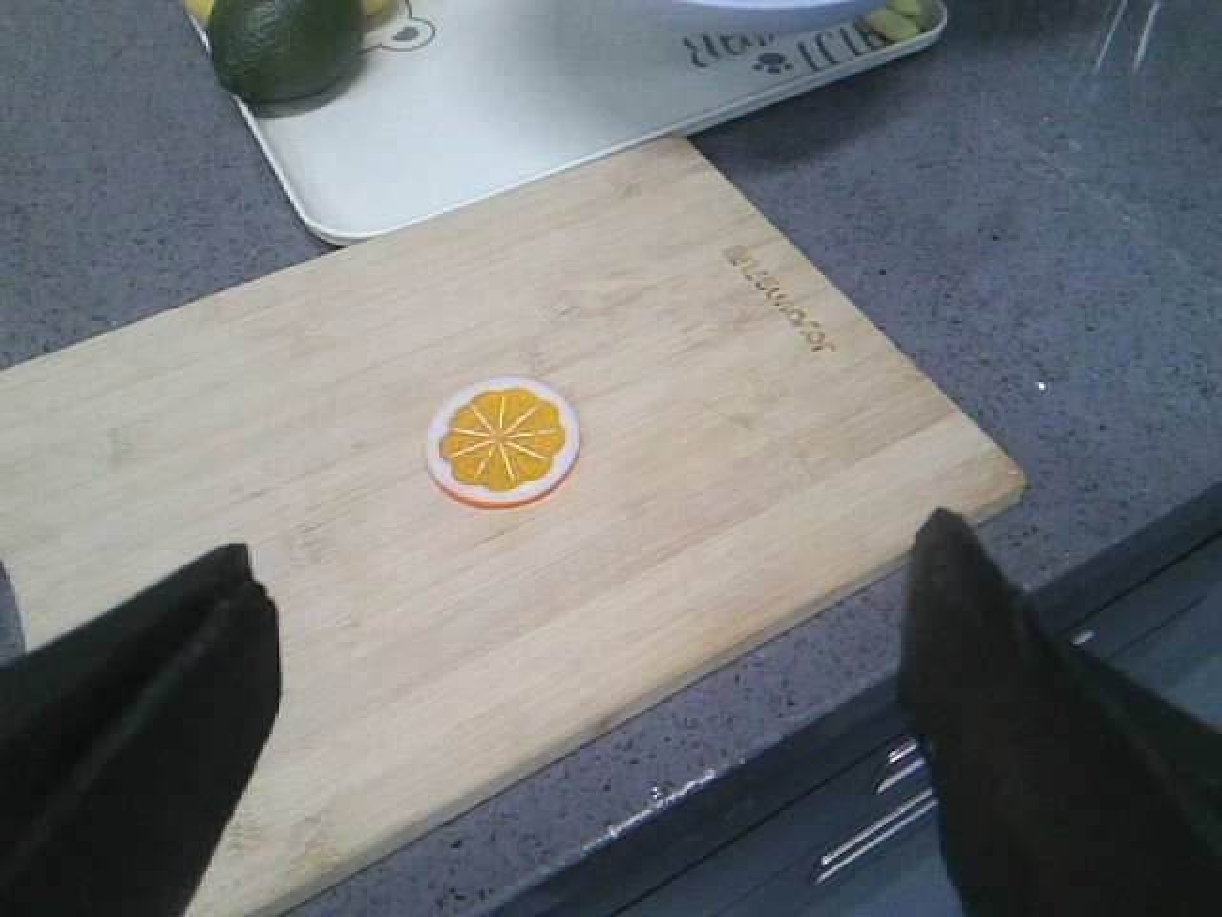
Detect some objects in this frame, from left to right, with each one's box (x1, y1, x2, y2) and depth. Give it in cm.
- wooden cutting board: [0, 139, 1022, 915], 34.5 cm
- green avocado: [206, 0, 365, 103], 46.7 cm
- white tray: [239, 0, 947, 245], 50.5 cm
- orange slice: [426, 376, 580, 508], 34.5 cm

